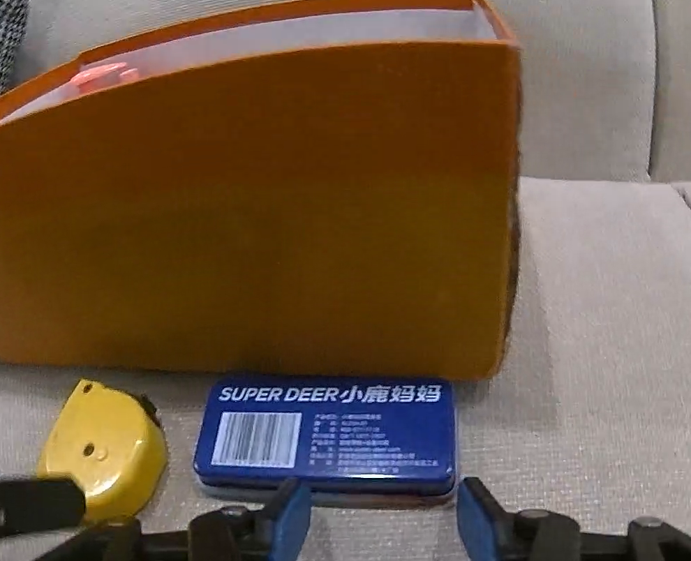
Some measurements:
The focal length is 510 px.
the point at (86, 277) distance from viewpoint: 7.3 inches
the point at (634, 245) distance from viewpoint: 10.1 inches
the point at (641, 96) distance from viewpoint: 12.7 inches
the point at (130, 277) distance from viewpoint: 7.2 inches
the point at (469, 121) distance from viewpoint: 5.2 inches
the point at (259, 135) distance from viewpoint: 5.6 inches
